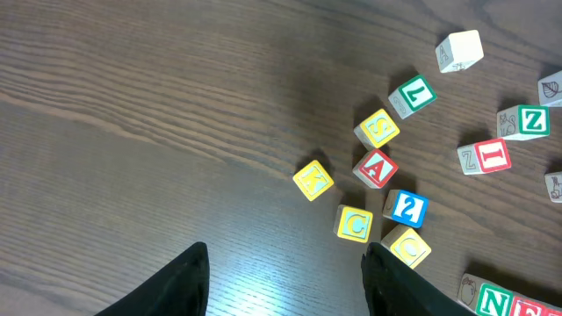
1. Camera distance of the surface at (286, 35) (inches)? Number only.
12.9
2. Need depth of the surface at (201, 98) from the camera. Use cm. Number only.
32.3
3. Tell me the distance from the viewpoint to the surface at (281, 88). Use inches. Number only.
12.6
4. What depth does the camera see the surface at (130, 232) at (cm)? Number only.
31.0
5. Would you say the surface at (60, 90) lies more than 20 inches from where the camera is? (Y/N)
N
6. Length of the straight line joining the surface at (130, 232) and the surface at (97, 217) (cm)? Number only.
4.2
